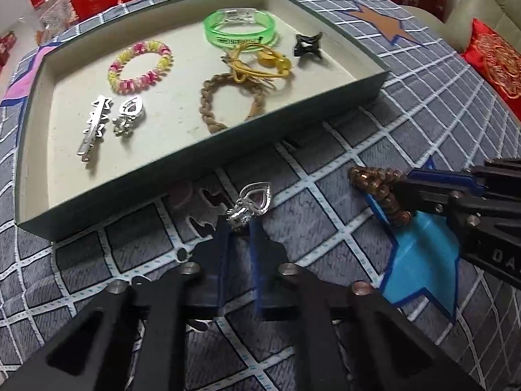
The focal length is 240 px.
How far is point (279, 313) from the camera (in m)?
0.06
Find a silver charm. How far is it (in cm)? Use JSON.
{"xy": [96, 120], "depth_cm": 15.7}
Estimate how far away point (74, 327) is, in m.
0.04
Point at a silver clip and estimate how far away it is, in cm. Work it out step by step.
Position in the image: (245, 208)
Edge pixels: (226, 217), (271, 190)
Span in pixels = √((271 - 226)² + (217 - 190)²) = 52 px
Real span ≈ 3.1 cm
Depth = focal length · real span / span in pixels = 240 · 3.1 / 52 = 14.3 cm
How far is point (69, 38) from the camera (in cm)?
25.5
